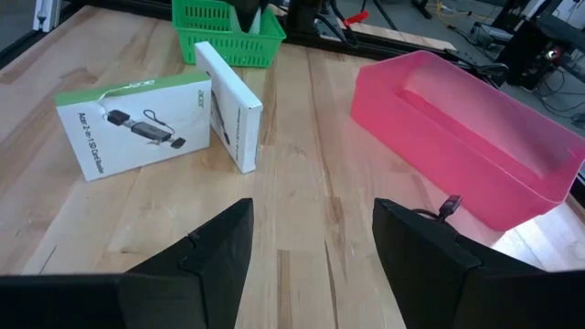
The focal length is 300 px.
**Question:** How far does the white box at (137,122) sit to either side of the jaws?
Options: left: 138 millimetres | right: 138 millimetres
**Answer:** left: 138 millimetres

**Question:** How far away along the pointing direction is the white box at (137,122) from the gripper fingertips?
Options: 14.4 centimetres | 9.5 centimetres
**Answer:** 14.4 centimetres

